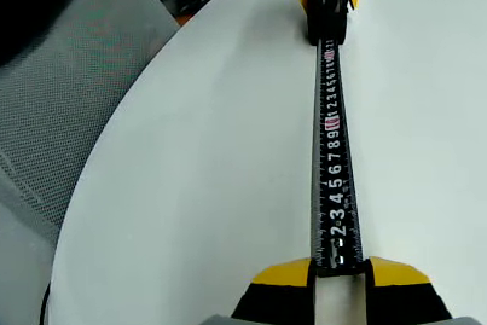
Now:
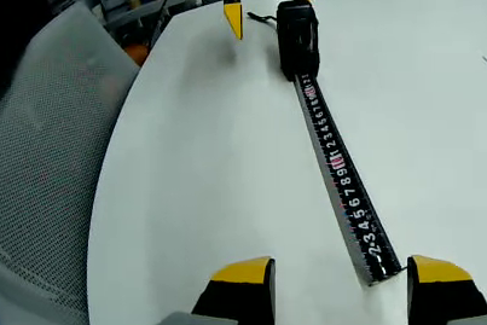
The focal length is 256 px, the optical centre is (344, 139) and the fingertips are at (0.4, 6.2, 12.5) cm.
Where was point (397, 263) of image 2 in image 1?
[359, 254]
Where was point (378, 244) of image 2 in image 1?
[346, 225]
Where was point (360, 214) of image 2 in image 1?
[337, 184]
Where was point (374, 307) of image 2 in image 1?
[327, 303]
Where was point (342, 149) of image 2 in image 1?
[341, 111]
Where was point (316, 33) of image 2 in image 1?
[345, 0]
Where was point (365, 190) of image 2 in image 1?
[353, 160]
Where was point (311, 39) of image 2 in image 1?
[337, 3]
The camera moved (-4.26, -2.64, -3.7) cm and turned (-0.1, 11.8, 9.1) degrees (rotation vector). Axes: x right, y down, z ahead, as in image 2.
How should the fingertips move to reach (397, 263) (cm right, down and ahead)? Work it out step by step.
Same point in image 1: (359, 254)
Lens distortion: significant, but it mostly cancels in the depth
Without the rotation = (359, 254) rotated by (0.1, -11.8, -9.1) degrees = (324, 254)
Disparity in x = 324 − 397 = -73 px
Pixels from centre = 324 − 344 = -20 px
Depth = (focal length × move right − pixels from centre × move ahead) / disparity = (256 × (-4.26) − (-20) × (-3.7)) / (-73) = (-1090.56 − 74) / (-73) = -1164.56 / (-73) = 16.0 cm
Right of the camera ≈ 3.7 cm
Down from the camera ≈ 8.6 cm
From the fingertips = (right, down, depth) − fingertips = (3.7, 8.6, 16.0) − (0.4, 6.2, 12.5) = (3.3, 2.4, 3.5) cm
Is that point where the fingertips would close? no
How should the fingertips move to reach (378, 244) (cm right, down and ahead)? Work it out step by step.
Same point in image 1: (346, 225)
Lens distortion: small
Without the rotation = (346, 225) rotated by (0.1, -11.8, -9.1) degrees = (307, 229)
Disparity in x = 307 − 378 = -71 px
Pixels from centre = 307 − 344 = -37 px
Depth = (focal length × move right − pixels from centre × move ahead) / disparity = (256 × (-4.26) − (-37) × (-3.7)) / (-71) = (-1090.56 − 136.9) / (-71) = -1227.46 / (-71) = 17.3 cm
Right of the camera ≈ 2.5 cm
Down from the camera ≈ 7.6 cm
From the fingertips = (right, down, depth) − fingertips = (2.5, 7.6, 17.3) − (0.4, 6.2, 12.5) = (2.1, 1.4, 4.8) cm
Is that point where the fingertips would close? no
